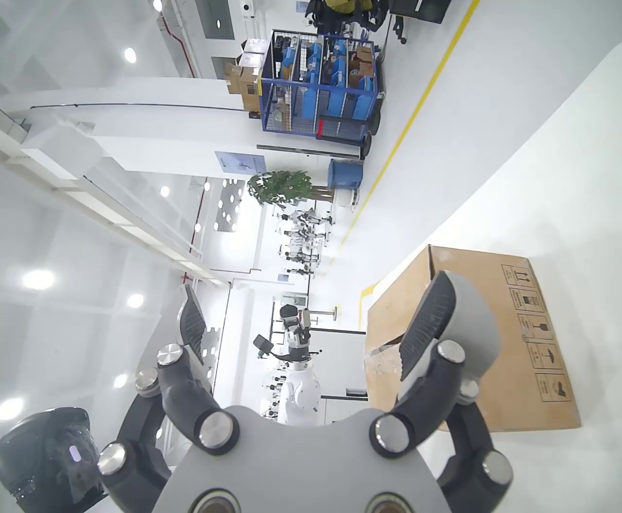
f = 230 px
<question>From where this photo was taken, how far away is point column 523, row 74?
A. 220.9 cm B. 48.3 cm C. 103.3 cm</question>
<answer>C</answer>
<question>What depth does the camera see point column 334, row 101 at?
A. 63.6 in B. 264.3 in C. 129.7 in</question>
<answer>C</answer>
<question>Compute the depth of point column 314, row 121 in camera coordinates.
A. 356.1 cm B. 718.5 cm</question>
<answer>A</answer>
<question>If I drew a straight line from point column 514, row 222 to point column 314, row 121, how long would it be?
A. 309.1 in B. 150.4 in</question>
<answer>B</answer>
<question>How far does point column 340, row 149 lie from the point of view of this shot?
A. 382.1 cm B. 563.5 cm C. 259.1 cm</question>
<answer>A</answer>
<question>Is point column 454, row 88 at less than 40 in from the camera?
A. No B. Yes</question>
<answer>A</answer>
